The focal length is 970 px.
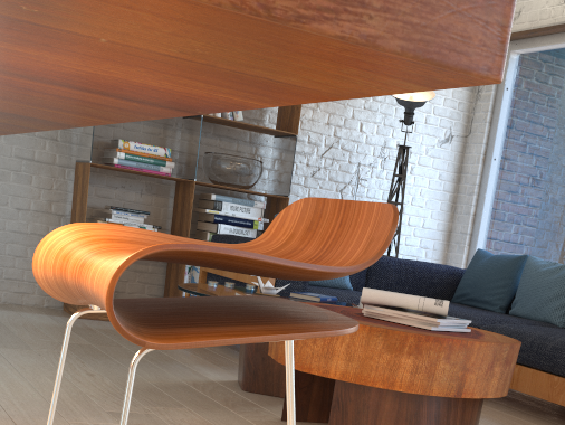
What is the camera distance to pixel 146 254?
108cm

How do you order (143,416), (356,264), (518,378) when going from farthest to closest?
(518,378) → (143,416) → (356,264)

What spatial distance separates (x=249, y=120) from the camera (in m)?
6.99

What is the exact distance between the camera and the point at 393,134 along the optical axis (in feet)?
24.5

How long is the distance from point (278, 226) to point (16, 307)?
16.6 ft

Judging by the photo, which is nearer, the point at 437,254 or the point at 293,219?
the point at 293,219

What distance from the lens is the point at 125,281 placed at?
667cm

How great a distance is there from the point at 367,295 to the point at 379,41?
2869 millimetres

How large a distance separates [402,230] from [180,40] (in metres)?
6.77

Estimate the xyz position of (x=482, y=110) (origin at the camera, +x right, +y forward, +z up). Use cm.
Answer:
(150, 759, 74)

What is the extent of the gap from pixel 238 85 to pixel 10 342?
397cm

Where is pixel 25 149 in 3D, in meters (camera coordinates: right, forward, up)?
(-1.57, 6.39, 0.35)

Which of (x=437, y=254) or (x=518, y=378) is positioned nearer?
(x=518, y=378)

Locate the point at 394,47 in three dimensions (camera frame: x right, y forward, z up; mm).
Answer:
(82, 752, 115)

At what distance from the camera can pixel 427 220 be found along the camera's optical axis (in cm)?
762

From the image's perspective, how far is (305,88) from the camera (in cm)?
100

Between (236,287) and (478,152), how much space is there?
11.0ft

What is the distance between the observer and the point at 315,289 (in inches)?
219

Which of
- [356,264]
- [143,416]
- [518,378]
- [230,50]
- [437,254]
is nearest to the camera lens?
[230,50]

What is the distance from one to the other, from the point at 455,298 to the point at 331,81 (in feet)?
18.5

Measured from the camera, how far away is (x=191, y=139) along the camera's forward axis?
6.55m

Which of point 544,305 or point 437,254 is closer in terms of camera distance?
point 544,305

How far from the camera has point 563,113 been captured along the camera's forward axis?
6.89 metres
